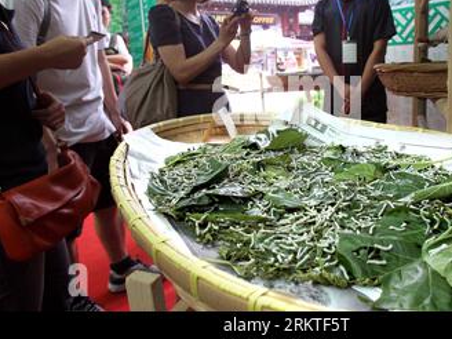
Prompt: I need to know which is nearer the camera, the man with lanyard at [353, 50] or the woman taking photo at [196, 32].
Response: The woman taking photo sits closer.

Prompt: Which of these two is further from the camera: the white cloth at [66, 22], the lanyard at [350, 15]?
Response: The lanyard lies farther out.

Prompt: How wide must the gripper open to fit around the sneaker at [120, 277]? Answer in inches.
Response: I'd put it at 3 inches.

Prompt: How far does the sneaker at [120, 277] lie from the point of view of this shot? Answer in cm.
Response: Around 205 centimetres.

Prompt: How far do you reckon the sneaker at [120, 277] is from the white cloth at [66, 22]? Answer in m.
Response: Estimated: 1.07 metres.

